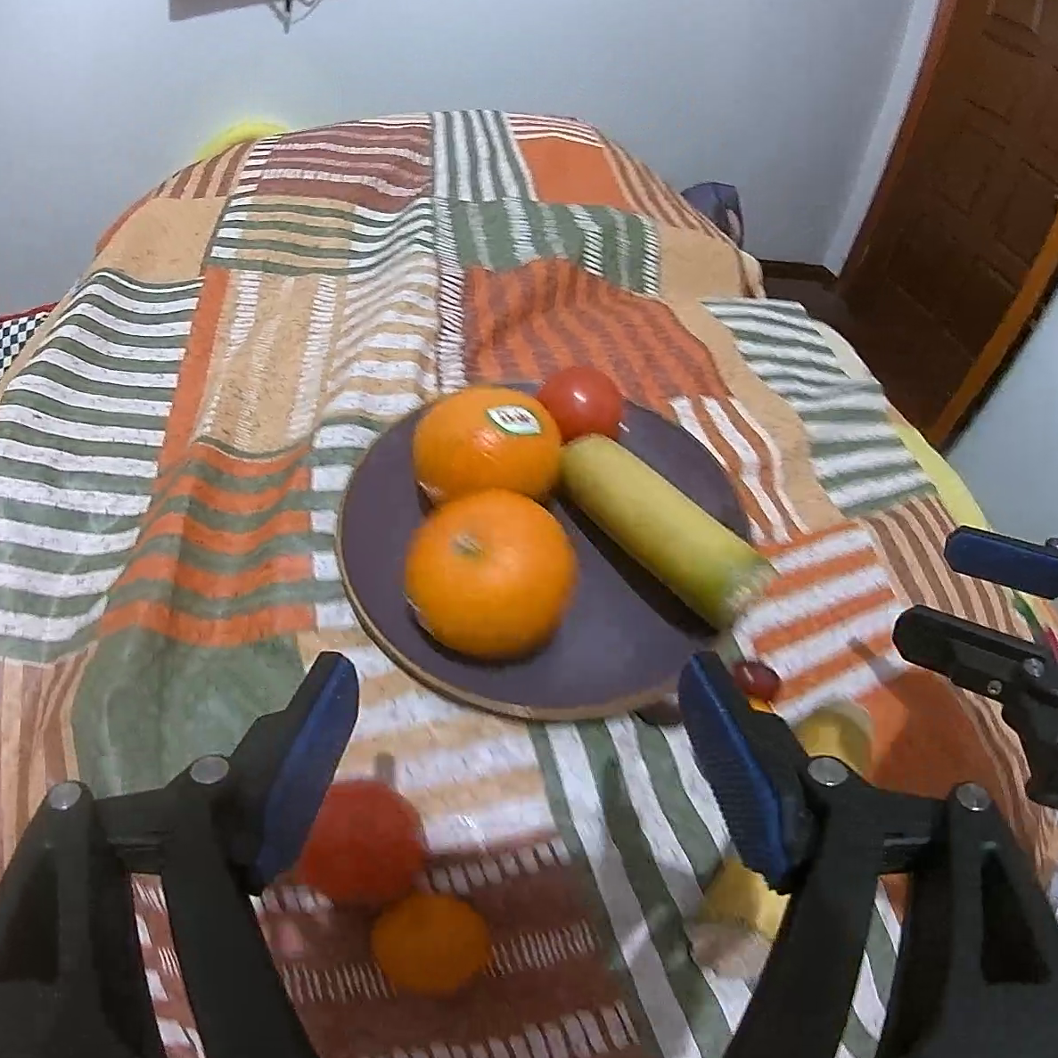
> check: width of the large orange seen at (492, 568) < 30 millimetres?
No.
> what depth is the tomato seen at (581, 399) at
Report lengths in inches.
10.3 inches from the camera.
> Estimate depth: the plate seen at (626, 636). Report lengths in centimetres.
Somewhere near 22.1 centimetres.
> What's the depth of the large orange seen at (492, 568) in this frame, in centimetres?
I'd estimate 19.0 centimetres.
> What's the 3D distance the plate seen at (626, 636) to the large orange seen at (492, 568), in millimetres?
My estimate is 69 millimetres.
